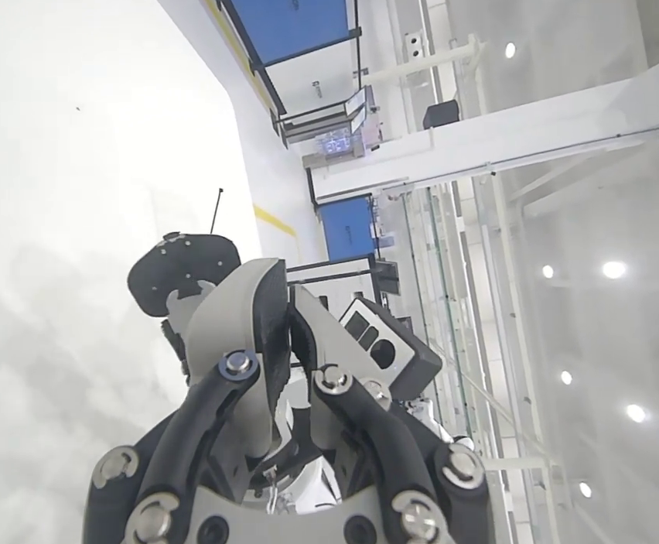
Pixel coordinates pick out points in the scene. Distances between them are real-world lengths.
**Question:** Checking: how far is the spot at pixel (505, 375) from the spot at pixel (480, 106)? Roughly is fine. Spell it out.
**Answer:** Ten feet

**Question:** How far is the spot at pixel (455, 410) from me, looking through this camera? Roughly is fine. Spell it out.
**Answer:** Sixteen feet

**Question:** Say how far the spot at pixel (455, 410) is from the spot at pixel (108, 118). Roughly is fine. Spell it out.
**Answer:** Seventeen feet

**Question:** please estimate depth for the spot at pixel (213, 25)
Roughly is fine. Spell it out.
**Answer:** Seven feet

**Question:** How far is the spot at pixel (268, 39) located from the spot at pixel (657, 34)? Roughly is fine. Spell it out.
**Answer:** Nine feet

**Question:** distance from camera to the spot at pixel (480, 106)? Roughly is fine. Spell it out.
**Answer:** Thirteen feet

